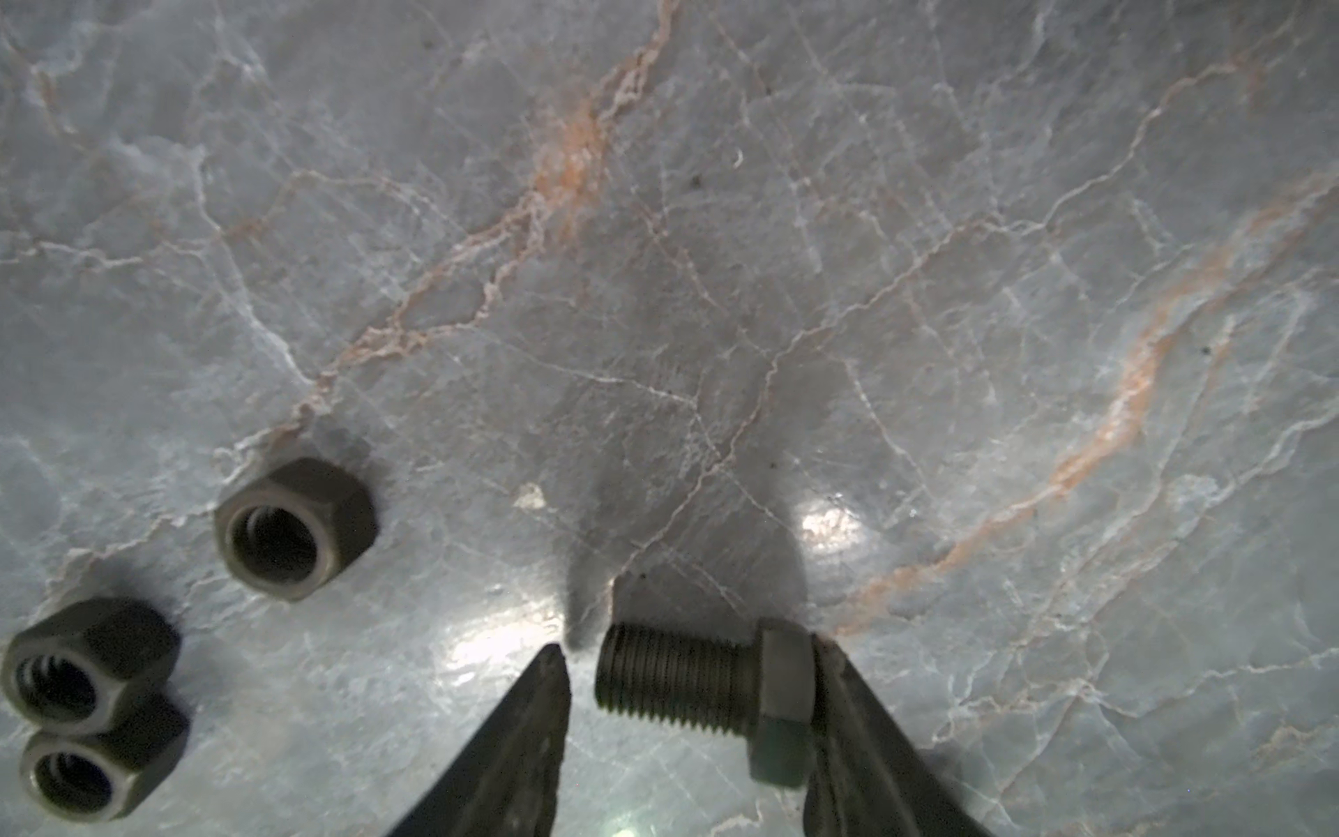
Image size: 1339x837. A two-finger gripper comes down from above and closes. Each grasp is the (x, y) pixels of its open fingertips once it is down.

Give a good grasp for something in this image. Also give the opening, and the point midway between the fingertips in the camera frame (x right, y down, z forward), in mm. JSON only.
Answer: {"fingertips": [[234, 418], [391, 607]], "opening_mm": 44, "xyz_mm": [-71, 21, 90]}

